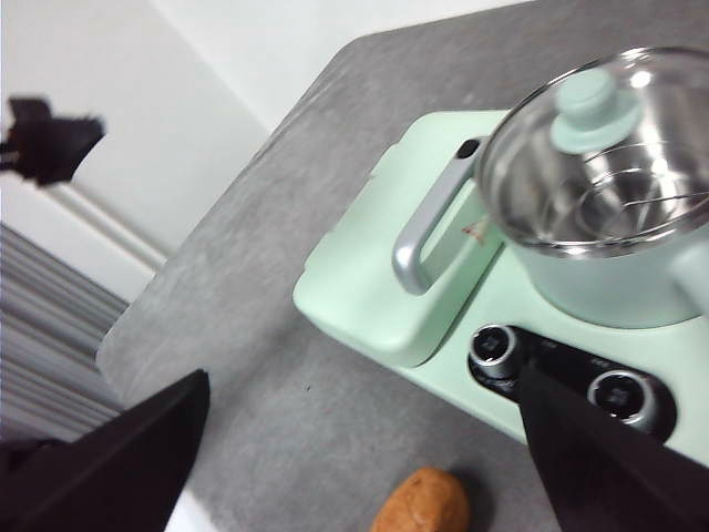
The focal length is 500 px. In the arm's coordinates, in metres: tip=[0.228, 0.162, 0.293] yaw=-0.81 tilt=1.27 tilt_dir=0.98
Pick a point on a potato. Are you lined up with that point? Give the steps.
Potato: pixel (429, 503)
Spot straight below the gripper: below the picture
Offset right in the picture: about -0.094 m
Offset up in the picture: about 0.067 m
Picture right, in the arm's axes = (cos(yaw), sin(yaw)) = (cos(-0.81), sin(-0.81)) = (0.689, -0.724)
Picture up, in the arm's axes = (-sin(yaw), cos(yaw)) = (0.724, 0.689)
Move = offset right * picture right + offset up * picture up = -0.094 * (0.689, -0.724) + 0.067 * (0.724, 0.689) = (-0.016, 0.114) m
Goal = tip + move = (0.228, 0.162) + (-0.016, 0.114) = (0.212, 0.276) m
Distance to move = sqrt((-0.016)^2 + 0.114^2) = 0.115 m
Lined up (within 0.02 m)? 0.115 >= 0.02, so no
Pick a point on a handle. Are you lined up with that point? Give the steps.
Handle: pixel (412, 276)
Spot straight below the gripper: below the picture
Offset right in the picture: about -0.054 m
Offset up in the picture: about 0.197 m
Picture right, in the arm's axes = (cos(yaw), sin(yaw)) = (cos(-0.81), sin(-0.81)) = (0.689, -0.724)
Picture up, in the arm's axes = (-sin(yaw), cos(yaw)) = (0.724, 0.689)
Move = offset right * picture right + offset up * picture up = -0.054 * (0.689, -0.724) + 0.197 * (0.724, 0.689) = (0.105, 0.175) m
Goal = tip + move = (0.228, 0.162) + (0.105, 0.175) = (0.333, 0.337) m
Distance to move = sqrt(0.105^2 + 0.175^2) = 0.204 m
Lined up (within 0.02 m)? 0.204 >= 0.02, so no
